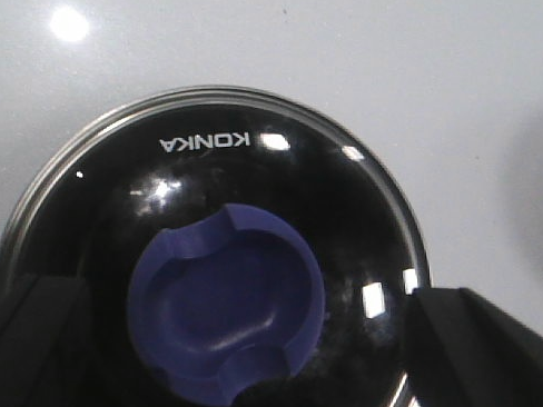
How far does the surface at [311, 404] lie from the point of view of this shot (cm)? Tell me briefly.
Answer:
21.1cm, roughly.
So how far away from us is the surface at [501, 278] in this picture (cm)? Tell me briefly.
Answer:
The depth is 32.0cm.
Which is the more faraway one, the surface at [208, 316] or the surface at [98, 31]? Tell me briefly.
Answer:
The surface at [98, 31] lies farther out.
Report the depth value at the surface at [448, 0]. Give it in cm. Tell me briefly.
Answer:
That's 34.2cm.
Tell me the distance from the viewpoint to the surface at [452, 36]. Give it in cm. Tell me briefly.
Answer:
Looks like 33.9cm.
So how far away from us is the surface at [338, 127] in this picture (cm)? Tell me briefly.
Answer:
I'd say 23.1cm.
Taking depth into account, what's the distance between the surface at [448, 0] and the surface at [452, 36] (cm)? Tell me briefly.
Answer:
It comes to 2.3cm.
